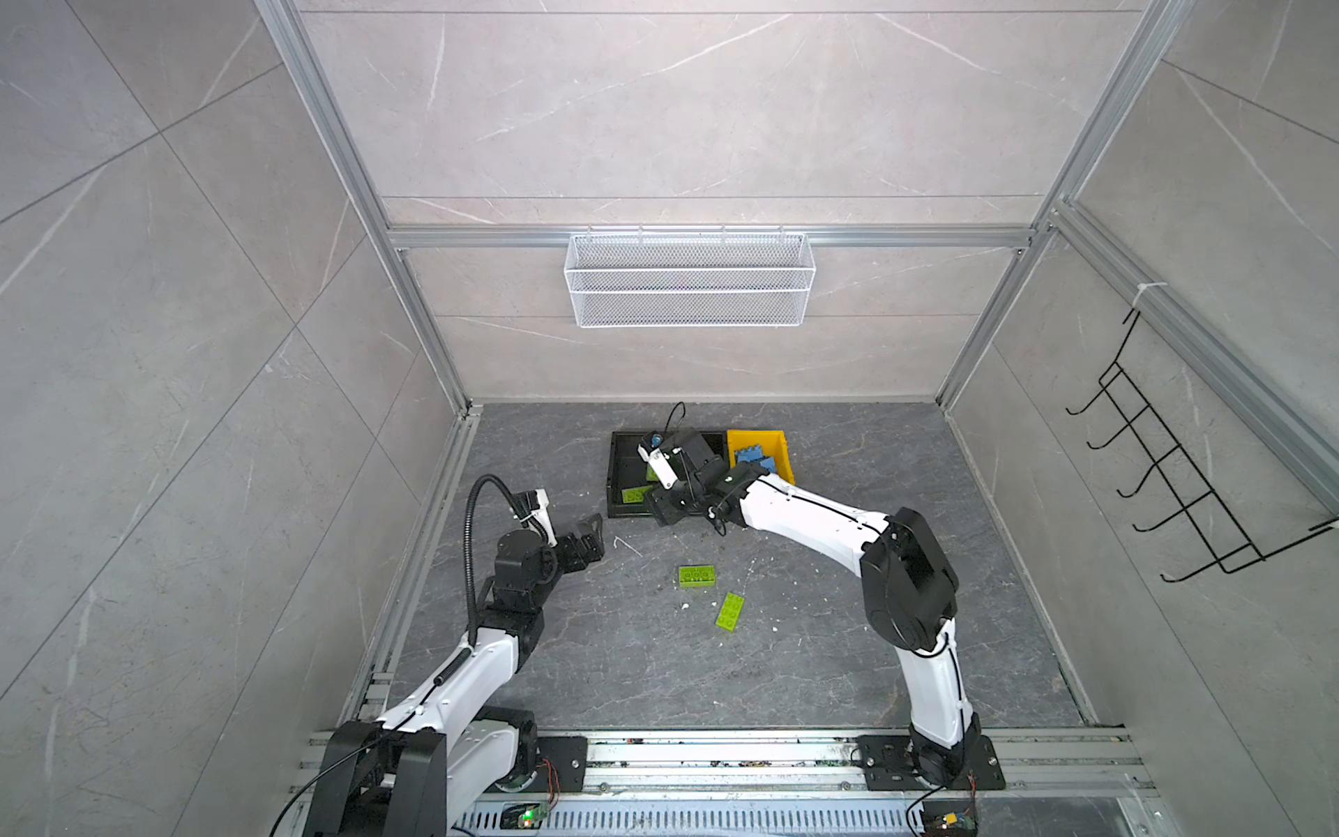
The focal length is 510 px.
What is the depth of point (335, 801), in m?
0.41
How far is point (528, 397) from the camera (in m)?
1.26
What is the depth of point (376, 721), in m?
0.45
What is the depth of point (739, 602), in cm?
90.5
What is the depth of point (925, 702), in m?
0.62
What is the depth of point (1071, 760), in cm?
76.9
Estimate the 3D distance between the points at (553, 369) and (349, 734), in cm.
87.1
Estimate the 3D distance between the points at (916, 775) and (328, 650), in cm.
90.7
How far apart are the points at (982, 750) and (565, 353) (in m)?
1.05
